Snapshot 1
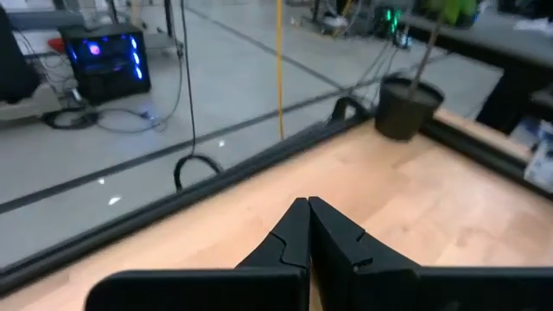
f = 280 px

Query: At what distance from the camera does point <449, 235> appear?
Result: ~0.39 meters
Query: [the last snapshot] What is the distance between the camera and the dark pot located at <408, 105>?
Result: ~0.51 meters
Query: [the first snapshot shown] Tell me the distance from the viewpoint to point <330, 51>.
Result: ~3.91 meters
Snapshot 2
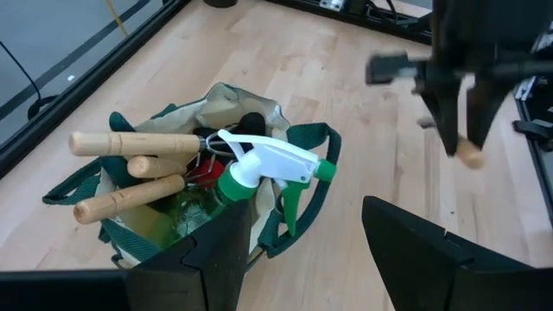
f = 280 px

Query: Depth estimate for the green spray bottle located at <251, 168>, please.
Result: ~0.21 meters
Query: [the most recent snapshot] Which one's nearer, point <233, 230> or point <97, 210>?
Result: point <233, 230>
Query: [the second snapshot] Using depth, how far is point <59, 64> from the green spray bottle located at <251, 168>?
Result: ~2.09 meters
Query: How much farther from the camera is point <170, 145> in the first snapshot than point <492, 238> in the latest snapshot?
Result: 1.44 meters
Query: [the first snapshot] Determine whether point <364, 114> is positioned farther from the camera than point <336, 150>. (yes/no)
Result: yes
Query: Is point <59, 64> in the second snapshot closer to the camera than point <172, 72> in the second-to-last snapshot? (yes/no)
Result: yes
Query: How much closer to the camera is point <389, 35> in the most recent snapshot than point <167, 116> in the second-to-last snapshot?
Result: 1.43 meters
